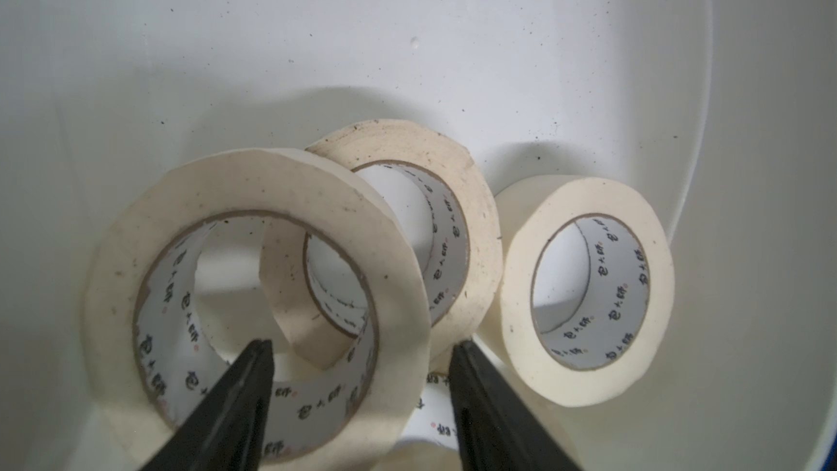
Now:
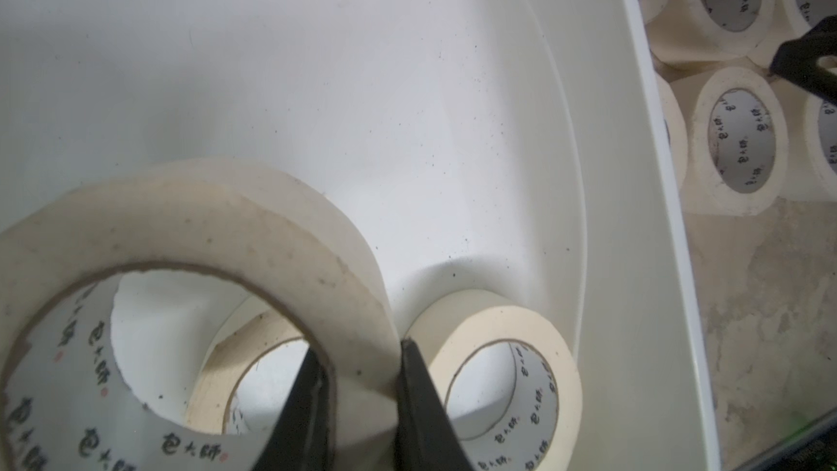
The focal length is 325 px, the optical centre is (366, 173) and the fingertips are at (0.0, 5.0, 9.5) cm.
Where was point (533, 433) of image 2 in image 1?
[613, 329]
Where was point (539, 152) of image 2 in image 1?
[650, 32]
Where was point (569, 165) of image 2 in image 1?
[692, 37]
